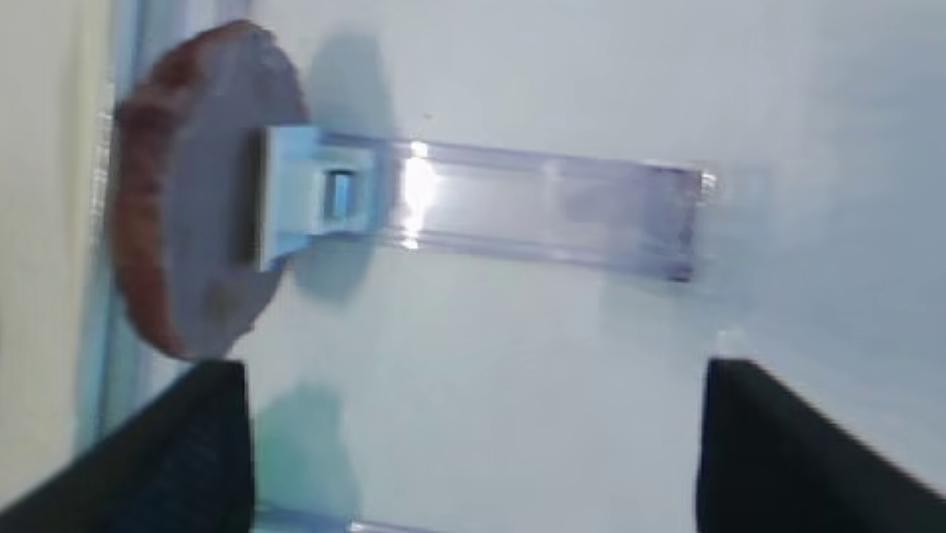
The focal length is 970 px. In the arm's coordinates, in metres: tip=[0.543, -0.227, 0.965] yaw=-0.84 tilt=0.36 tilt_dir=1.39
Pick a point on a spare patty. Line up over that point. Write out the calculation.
Spare patty: pixel (193, 185)
Where the gripper would land: (600, 253)
Offset right in the image ≈ -0.089 m
Offset up in the image ≈ 0.023 m
Image right, in the arm's axes = (cos(yaw), sin(yaw)) = (cos(-0.84), sin(-0.84)) = (0.667, -0.745)
Image up, in the arm's axes = (-sin(yaw), cos(yaw)) = (0.745, 0.667)
Move = offset right × image right + offset up × image up = -0.089 × (0.667, -0.745) + 0.023 × (0.745, 0.667) = (-0.042, 0.082) m
New position = tip + move = (0.543, -0.227) + (-0.042, 0.082) = (0.501, -0.145) m
Length of the move = √((-0.042)² + 0.082²) = 0.092 m
Lined up to begin with (within 0.02 m)? 0.092 ≥ 0.02, so no
